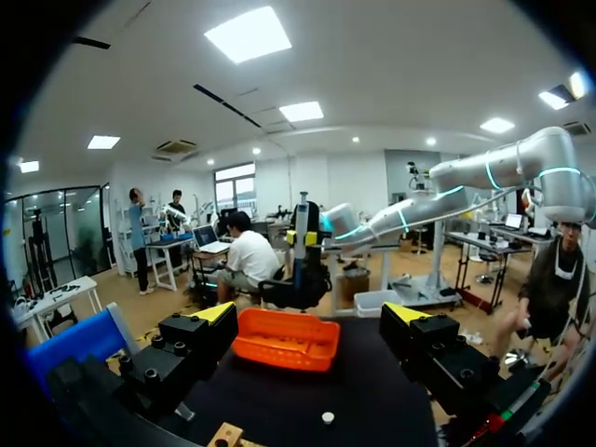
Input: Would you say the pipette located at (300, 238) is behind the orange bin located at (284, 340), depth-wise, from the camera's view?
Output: no
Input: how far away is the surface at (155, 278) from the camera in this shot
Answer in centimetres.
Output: Somewhere near 257.4 cm.
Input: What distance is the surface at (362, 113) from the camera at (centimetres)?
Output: Looks like 282.4 cm.
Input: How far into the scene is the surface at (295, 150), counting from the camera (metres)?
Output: Somewhere near 4.763 m.
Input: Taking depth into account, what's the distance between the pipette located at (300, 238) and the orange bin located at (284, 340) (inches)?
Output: The distance is about 13.5 in.
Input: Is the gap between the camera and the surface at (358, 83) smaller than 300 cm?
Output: yes
